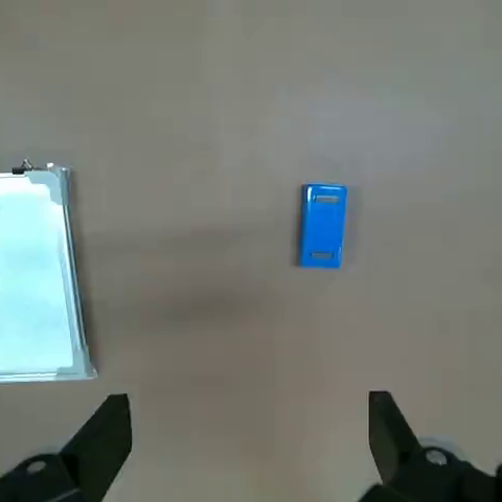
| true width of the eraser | 6 centimetres. |
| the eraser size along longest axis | 11 centimetres. |
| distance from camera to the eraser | 52 centimetres. |
